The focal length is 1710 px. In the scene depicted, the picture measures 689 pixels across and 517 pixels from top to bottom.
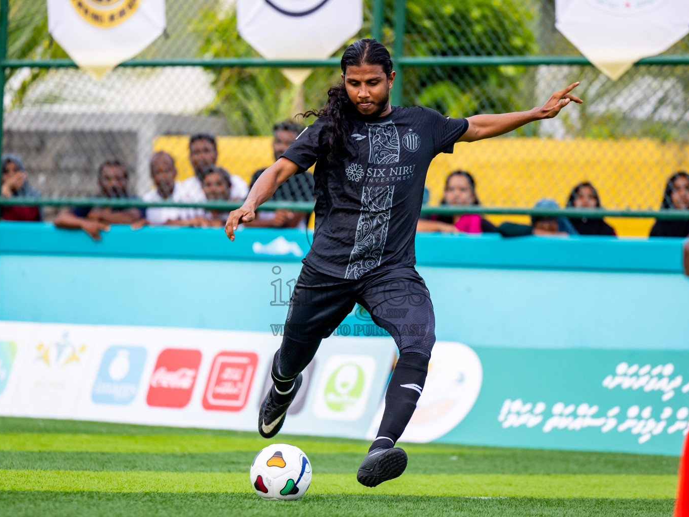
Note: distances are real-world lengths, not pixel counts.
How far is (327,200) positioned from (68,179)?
48.8 feet

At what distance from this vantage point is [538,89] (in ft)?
57.8

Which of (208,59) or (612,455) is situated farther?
(208,59)

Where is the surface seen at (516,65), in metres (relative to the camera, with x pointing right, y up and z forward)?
(1.42, 1.59, 14.09)

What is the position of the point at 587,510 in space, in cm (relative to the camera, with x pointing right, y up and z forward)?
(116, -121, 818)

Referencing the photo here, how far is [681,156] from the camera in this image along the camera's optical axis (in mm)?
16352

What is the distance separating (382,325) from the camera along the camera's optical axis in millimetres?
8070

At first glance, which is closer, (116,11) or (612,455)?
(612,455)

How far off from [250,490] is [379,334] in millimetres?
6578

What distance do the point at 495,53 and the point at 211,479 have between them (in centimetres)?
1798

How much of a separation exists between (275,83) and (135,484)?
21338mm

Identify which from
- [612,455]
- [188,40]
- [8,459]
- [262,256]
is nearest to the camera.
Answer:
[8,459]

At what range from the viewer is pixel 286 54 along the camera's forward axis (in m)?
15.0

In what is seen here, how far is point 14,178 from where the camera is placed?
16.8 m

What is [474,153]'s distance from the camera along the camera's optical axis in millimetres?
23605

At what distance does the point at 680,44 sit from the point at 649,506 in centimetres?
638

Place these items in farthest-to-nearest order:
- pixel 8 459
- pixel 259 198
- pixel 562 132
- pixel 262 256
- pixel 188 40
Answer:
1. pixel 562 132
2. pixel 188 40
3. pixel 262 256
4. pixel 8 459
5. pixel 259 198

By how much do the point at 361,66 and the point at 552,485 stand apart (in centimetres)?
304

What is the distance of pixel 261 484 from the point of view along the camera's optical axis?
313 inches

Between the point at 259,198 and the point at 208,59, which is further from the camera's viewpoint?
the point at 208,59

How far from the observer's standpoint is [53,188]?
74.0 feet

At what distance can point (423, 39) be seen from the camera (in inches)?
1093

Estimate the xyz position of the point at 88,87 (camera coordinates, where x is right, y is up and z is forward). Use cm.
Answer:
(-259, 173, 1727)
